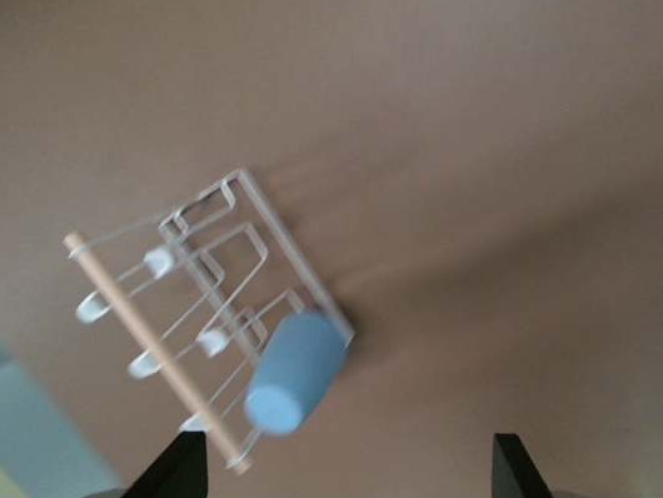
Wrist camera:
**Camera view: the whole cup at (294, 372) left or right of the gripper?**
left

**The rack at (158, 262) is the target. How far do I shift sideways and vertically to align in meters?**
0.173 to the left / 0.039 up

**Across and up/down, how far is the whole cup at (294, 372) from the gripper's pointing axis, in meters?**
0.073 to the left / 0.069 down

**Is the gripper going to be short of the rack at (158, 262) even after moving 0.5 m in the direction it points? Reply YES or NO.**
NO.

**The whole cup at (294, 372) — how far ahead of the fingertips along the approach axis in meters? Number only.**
0.282

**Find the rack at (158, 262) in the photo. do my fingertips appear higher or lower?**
Lower.

